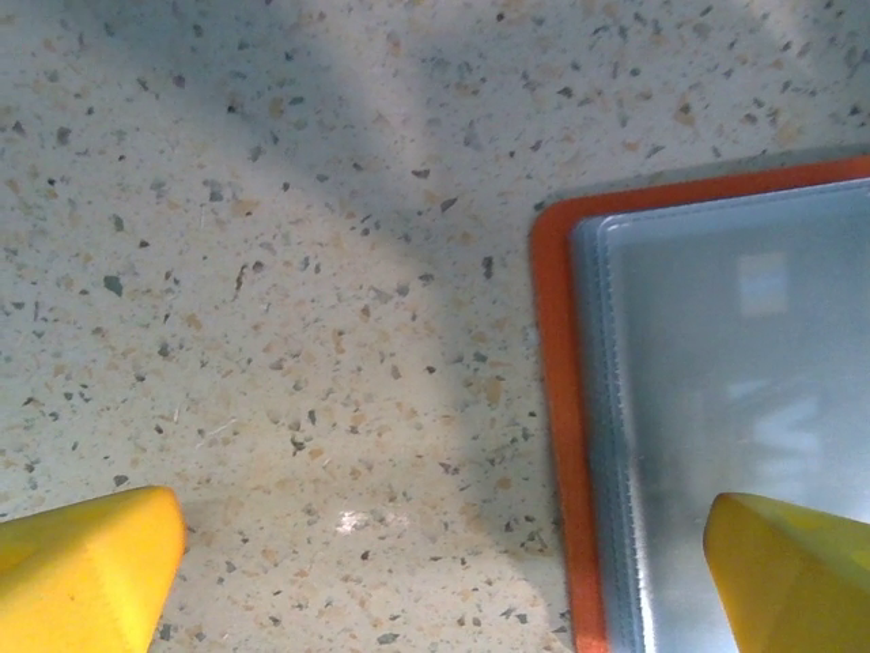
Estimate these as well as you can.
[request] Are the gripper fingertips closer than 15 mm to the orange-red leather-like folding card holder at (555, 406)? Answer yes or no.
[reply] no
